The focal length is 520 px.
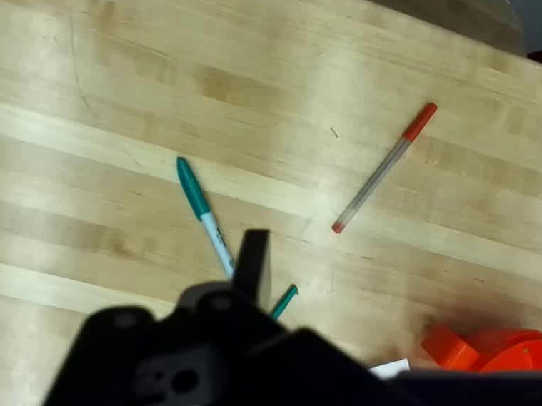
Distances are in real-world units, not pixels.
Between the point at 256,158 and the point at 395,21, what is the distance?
0.580ft

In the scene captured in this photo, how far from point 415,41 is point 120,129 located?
10.69 inches

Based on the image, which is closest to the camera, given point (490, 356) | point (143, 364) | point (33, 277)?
point (143, 364)

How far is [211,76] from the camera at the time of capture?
453 mm

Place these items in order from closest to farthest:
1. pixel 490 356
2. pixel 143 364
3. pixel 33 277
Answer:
1. pixel 143 364
2. pixel 490 356
3. pixel 33 277

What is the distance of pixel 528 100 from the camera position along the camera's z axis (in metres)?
0.483

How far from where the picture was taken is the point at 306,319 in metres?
0.491

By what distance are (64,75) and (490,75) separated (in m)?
0.376

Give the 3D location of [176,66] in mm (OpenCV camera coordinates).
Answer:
(-79, -116, 450)

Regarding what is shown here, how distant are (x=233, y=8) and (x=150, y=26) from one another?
0.071m

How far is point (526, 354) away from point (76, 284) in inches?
16.60

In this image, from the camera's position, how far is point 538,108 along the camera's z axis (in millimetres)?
485

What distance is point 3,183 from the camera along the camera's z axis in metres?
0.451

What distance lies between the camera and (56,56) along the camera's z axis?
1.448ft

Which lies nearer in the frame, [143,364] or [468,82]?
[143,364]

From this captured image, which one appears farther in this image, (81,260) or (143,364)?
(81,260)

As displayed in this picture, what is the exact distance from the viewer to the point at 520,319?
0.508 m

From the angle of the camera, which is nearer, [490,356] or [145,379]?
[145,379]

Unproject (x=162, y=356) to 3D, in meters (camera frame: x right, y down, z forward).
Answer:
(-0.022, 0.031, 0.109)

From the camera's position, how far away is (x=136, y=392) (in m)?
0.098

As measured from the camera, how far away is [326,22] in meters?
0.456

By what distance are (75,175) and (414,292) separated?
1.061ft

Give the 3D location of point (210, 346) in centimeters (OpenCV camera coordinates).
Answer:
(-1.2, 2.9, 10.8)
